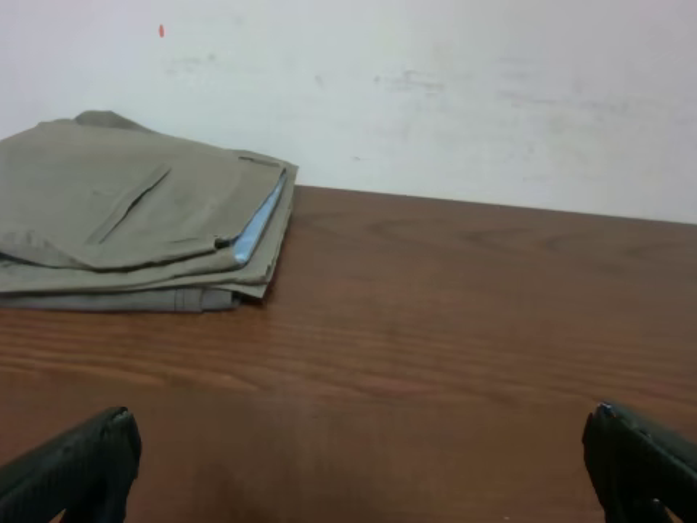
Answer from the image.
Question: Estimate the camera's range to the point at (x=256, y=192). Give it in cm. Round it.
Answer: 47 centimeters

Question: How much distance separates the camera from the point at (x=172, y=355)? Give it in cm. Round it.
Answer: 33 centimeters

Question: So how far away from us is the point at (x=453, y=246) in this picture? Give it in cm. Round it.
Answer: 51 centimeters

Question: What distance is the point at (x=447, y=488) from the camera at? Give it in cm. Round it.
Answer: 26 centimeters

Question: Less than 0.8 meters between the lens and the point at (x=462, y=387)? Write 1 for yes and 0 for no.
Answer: 1

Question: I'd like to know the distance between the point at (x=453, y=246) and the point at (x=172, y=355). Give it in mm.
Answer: 307 millimeters

